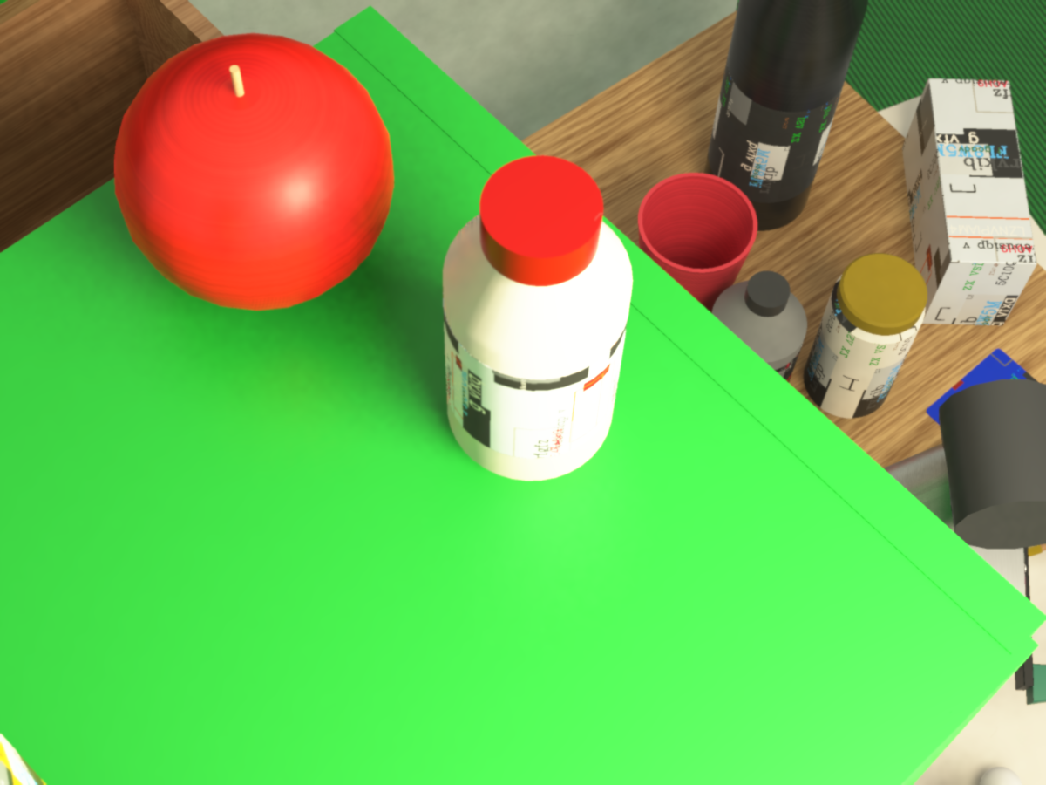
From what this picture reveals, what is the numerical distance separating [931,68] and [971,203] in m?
1.265

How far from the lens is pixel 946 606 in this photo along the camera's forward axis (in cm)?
46.1

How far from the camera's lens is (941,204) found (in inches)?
48.68

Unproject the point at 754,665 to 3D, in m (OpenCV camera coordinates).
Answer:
(0.064, 0.075, 0.452)

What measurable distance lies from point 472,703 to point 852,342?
0.756 m

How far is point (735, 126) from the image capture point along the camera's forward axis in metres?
1.230

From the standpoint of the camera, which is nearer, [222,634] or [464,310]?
[464,310]

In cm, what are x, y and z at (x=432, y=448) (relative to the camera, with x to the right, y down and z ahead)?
(-2.6, 1.7, 48.1)

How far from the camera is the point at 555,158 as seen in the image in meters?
0.403

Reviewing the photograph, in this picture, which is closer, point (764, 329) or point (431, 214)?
point (431, 214)

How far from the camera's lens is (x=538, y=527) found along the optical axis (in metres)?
0.470

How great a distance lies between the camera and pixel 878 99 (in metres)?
2.392

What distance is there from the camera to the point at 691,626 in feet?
1.498

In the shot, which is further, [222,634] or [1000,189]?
[1000,189]

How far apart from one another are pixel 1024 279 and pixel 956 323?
0.075 meters

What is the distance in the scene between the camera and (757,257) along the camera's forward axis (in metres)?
1.313

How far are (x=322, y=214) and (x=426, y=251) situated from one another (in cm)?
6.7
